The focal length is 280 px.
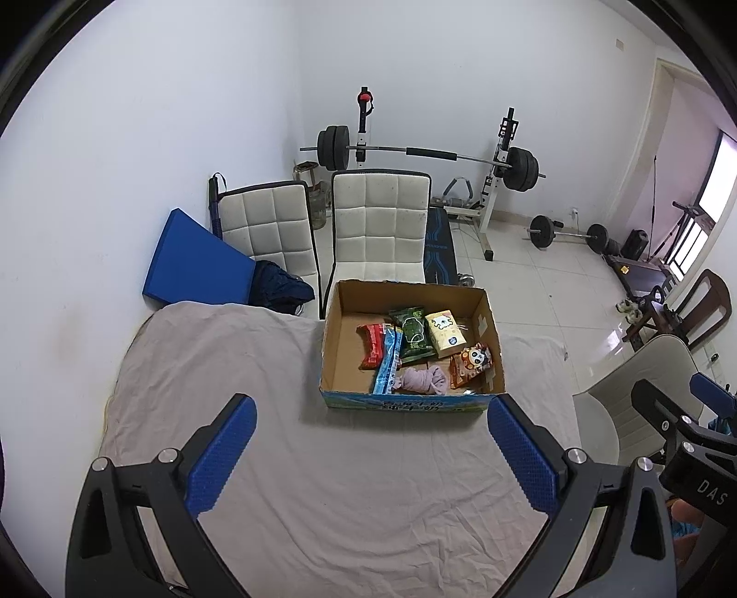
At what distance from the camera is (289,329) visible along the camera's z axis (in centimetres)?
64.0

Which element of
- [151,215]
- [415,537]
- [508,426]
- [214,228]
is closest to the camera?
[508,426]

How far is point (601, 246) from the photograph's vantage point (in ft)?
6.446

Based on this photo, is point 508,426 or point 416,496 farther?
point 416,496

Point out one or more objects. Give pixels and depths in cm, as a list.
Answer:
- cloth-covered table (323, 483): 43.1 cm
- yellow tissue pack (446, 334): 58.0 cm
- orange panda packet (472, 364): 52.7 cm
- cardboard box (415, 405): 47.9 cm
- red packet (372, 345): 57.9 cm
- green packet (412, 334): 59.3 cm

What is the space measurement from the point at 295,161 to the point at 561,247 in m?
2.329

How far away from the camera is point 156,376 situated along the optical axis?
1.694 ft

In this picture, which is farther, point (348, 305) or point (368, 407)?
point (348, 305)

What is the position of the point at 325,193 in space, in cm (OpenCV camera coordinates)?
(-34.2, -86.9, 197.2)

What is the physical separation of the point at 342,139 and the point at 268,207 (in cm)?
86.4

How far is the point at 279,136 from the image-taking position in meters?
1.388

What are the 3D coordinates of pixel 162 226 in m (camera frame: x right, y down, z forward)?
(-0.629, -0.249, 0.648)

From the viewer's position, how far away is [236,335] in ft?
2.029

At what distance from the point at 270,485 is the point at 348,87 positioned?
2091 mm

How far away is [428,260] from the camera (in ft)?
5.412

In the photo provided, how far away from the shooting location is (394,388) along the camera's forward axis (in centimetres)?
53.6

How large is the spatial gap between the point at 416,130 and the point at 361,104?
1.556 ft

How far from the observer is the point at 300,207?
983 mm
